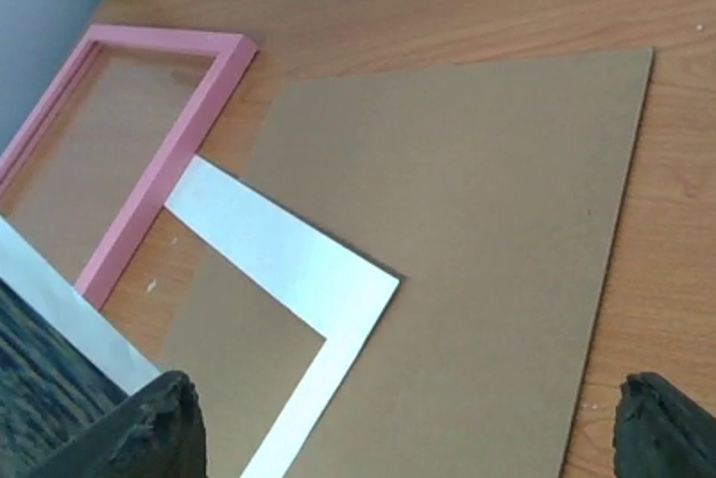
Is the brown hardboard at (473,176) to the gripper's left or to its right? right
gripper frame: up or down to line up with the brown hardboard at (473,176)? down
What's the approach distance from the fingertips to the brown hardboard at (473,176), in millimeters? 291
